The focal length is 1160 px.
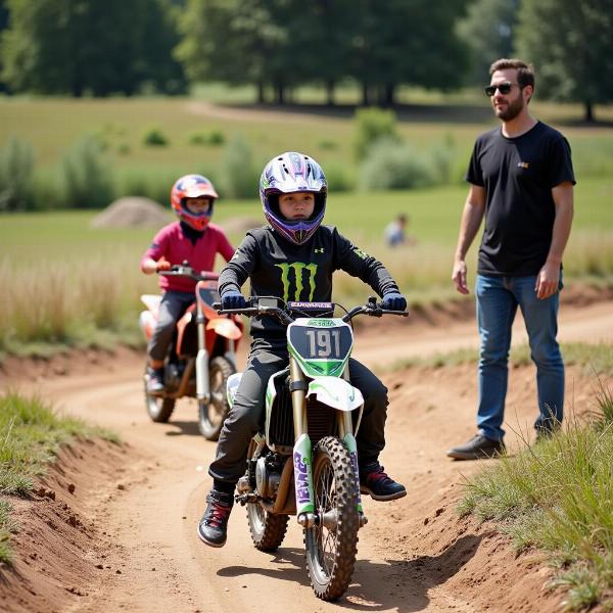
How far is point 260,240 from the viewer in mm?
6855

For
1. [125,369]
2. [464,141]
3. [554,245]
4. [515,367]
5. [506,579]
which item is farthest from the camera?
[464,141]

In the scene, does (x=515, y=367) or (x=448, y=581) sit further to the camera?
(x=515, y=367)

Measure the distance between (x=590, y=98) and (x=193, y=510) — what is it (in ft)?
232

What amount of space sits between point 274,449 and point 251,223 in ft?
102

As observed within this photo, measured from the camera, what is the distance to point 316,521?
6.15 metres

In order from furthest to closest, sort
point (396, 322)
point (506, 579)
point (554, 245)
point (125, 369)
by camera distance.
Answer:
1. point (396, 322)
2. point (125, 369)
3. point (554, 245)
4. point (506, 579)

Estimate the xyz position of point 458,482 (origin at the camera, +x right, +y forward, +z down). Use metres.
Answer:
(1.02, 7.84, 1.19)

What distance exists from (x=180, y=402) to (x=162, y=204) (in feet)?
135

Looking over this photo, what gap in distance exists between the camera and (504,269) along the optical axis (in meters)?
8.48

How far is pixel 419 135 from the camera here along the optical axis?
78.3m

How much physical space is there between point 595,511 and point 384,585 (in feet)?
4.40

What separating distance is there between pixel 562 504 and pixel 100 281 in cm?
1271

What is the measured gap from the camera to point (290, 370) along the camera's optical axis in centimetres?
635

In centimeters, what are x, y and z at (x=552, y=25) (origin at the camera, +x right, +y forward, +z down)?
(1613, 7638, -1848)

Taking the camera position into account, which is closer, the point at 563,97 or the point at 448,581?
the point at 448,581

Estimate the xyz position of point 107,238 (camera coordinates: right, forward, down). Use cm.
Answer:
(-663, 3881, -227)

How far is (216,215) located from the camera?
46.2 meters

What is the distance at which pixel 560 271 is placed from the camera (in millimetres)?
8352

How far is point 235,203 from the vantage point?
54125 millimetres

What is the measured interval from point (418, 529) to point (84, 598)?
2368 millimetres

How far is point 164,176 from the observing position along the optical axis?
56406 mm
